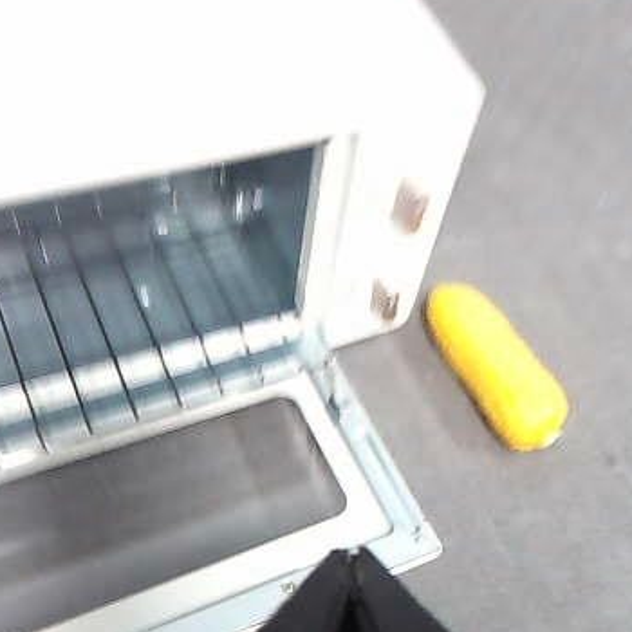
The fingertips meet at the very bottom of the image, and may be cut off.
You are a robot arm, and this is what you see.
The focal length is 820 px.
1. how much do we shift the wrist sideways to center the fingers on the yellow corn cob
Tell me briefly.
Maybe 103 millimeters to the right.
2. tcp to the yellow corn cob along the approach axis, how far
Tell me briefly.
371 millimeters along the approach axis.
